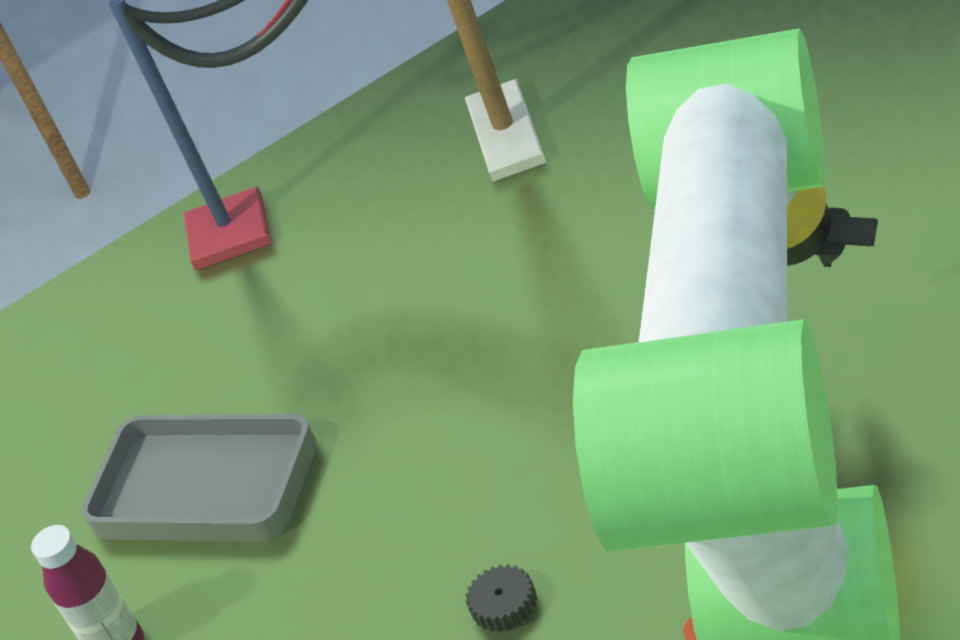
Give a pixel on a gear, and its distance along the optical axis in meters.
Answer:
(501,598), 1.597 meters

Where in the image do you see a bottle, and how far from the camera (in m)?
[83,588], 1.618 m

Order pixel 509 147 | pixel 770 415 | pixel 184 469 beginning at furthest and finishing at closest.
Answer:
1. pixel 509 147
2. pixel 184 469
3. pixel 770 415

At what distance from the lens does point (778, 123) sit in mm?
1383

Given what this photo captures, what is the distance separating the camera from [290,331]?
6.209ft

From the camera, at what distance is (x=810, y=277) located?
1.762 metres

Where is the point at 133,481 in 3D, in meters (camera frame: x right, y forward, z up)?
(-0.284, 1.811, -0.133)

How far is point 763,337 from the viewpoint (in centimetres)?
106.1

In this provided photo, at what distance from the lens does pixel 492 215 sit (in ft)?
6.318

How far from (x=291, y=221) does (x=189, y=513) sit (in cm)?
34.3

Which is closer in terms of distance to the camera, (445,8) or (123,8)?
(123,8)

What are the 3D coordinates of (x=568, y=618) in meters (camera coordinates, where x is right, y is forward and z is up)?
(0.064, 1.586, -0.215)

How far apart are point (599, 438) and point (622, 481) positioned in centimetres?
2.3

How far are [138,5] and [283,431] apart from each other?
236.9cm

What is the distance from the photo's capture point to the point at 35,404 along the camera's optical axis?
191.9 centimetres

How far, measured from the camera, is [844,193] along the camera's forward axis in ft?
5.970

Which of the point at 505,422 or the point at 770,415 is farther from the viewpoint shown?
the point at 505,422

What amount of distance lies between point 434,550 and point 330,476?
13.1 centimetres

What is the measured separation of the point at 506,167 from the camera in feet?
6.391
